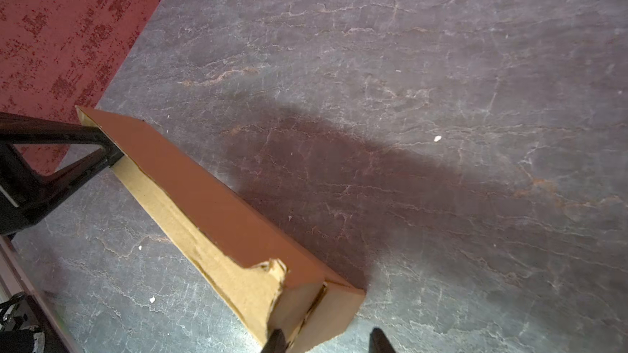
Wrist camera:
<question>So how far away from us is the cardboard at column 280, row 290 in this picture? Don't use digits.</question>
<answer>Nine centimetres.</answer>
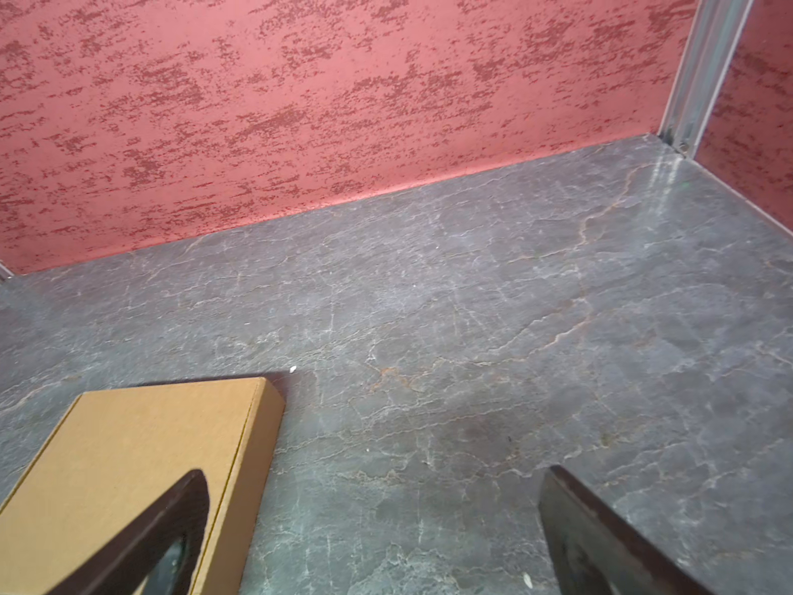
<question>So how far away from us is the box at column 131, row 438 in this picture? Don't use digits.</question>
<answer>Twenty-eight centimetres.</answer>
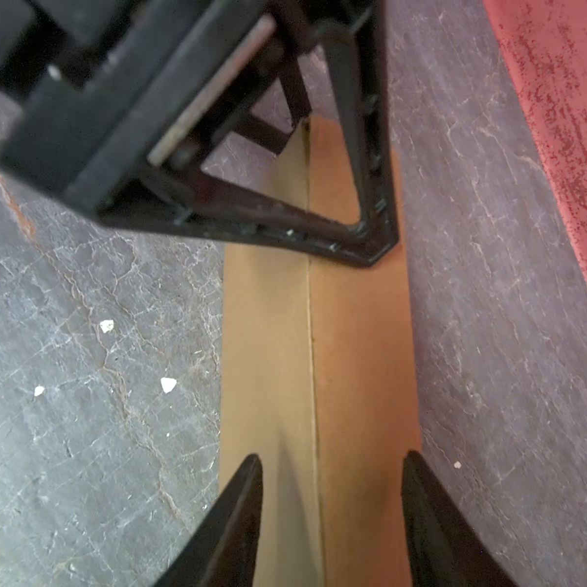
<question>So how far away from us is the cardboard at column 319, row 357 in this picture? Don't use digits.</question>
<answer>Ten centimetres.</answer>
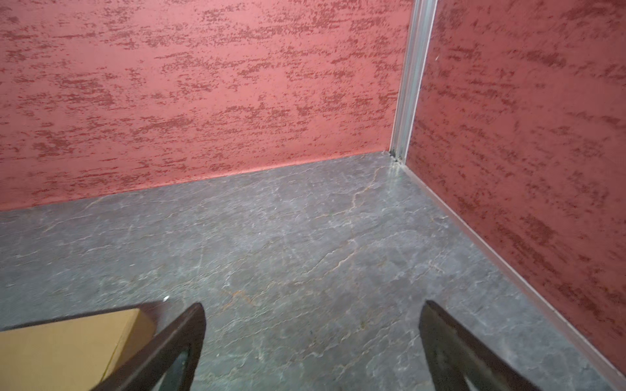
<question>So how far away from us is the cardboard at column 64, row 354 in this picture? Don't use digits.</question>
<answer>Twenty-two centimetres.</answer>
